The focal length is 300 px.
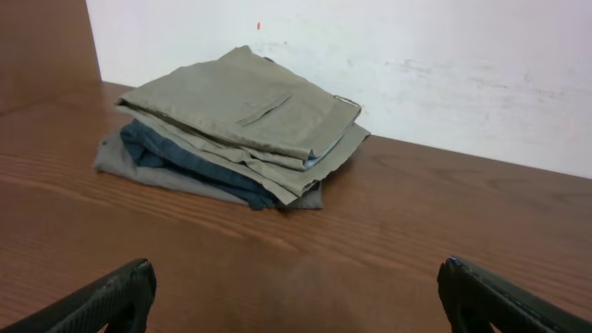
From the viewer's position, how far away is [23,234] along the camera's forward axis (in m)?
0.292

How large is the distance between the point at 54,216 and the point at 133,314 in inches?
12.41

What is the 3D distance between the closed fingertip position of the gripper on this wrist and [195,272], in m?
0.220

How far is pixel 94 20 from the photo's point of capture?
1.926ft

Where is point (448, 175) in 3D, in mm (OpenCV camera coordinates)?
(254, 14, 507)

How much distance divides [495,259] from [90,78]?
31.16 inches

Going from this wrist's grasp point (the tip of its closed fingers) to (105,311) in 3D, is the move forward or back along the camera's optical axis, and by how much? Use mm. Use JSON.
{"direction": "back", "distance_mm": 23}

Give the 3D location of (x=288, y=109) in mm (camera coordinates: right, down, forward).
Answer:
(-15, -87, 454)

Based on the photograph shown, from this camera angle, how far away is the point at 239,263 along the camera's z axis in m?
0.298

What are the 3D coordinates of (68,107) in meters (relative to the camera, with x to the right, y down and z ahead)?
(-0.415, -0.108, 0.538)

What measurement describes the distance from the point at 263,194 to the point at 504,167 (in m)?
0.478

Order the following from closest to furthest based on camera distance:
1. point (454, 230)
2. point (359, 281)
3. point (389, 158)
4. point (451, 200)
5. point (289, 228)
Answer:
point (359, 281), point (289, 228), point (454, 230), point (451, 200), point (389, 158)

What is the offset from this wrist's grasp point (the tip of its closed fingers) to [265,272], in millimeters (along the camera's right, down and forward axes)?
(-31, 69, 197)

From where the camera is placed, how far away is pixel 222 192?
37.2 centimetres

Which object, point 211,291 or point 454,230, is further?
point 454,230

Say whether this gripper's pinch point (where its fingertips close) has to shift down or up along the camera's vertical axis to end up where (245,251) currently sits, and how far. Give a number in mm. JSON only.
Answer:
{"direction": "down", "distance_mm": 53}

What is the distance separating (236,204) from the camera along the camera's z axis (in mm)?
370

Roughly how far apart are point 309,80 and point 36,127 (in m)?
0.456

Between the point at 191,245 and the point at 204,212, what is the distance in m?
0.052

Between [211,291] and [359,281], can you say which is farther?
[359,281]

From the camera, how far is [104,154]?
39.2cm

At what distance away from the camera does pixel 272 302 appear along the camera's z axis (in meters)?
0.267

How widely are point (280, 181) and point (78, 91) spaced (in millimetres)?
526

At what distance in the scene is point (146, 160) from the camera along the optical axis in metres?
0.372

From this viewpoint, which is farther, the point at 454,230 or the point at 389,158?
the point at 389,158

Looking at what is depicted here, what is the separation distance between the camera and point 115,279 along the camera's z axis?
0.076 m

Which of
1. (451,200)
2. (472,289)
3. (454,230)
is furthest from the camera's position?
(451,200)
